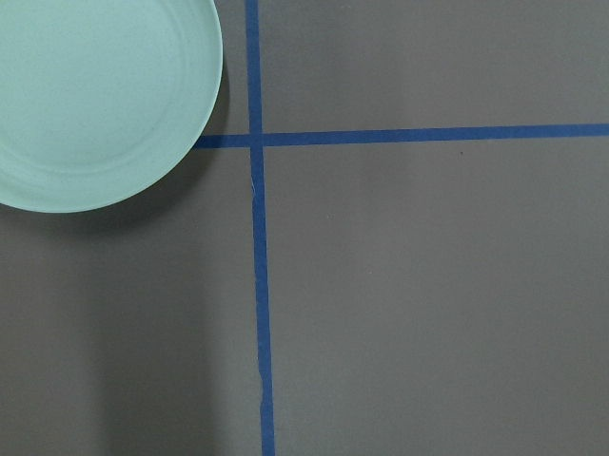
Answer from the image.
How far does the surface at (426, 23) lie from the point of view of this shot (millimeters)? 360 mm
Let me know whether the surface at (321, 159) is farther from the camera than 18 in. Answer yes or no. no
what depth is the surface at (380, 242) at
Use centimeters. 35.6 cm
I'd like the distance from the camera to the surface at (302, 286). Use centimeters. 35.1 cm
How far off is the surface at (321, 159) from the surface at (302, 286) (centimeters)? 10.3 cm
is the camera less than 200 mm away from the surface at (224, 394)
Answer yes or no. no
